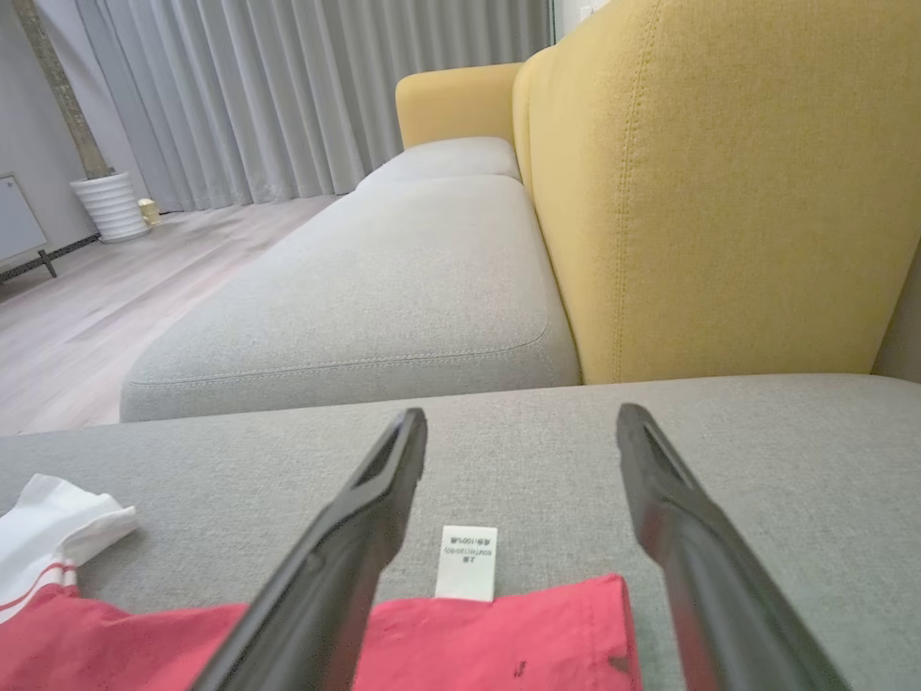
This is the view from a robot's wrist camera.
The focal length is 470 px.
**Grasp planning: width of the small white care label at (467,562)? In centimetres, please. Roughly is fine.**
3cm

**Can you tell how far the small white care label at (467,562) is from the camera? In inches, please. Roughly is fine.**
9in

